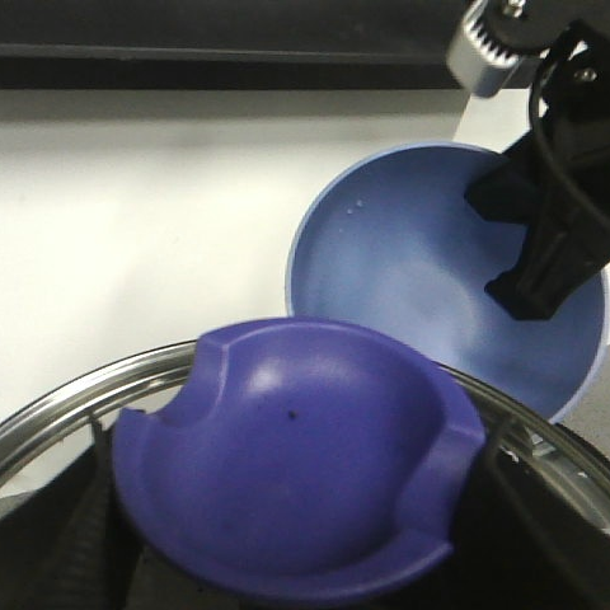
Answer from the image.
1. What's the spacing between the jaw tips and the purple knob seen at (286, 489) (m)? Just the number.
0.012
